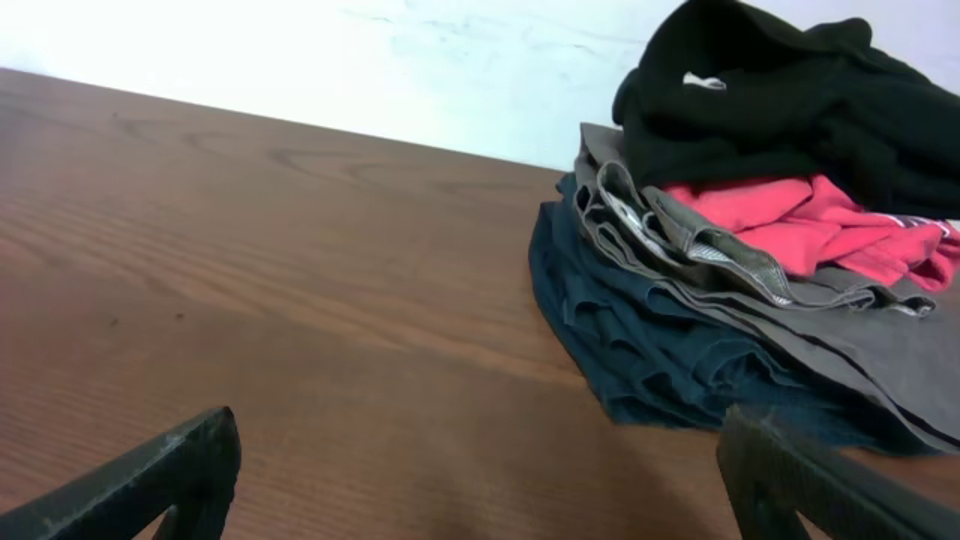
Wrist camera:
Operator: How much distance separates the camera from the grey garment located at (714, 261)? Reply in plain English.
Robot: From the lens, the grey garment located at (714, 261) is about 0.266 m away.
Operator: Tool tip moves 0.4 m along its heading. Still short of the black garment located at (821, 107) afterwards?
Robot: no
Operator: fingertips to the navy cloth located at (671, 366), forward component along the gripper's pointing direction only? Reply in plain English.
Robot: The approach-axis offset between the TCP and the navy cloth located at (671, 366) is 0.164 m.
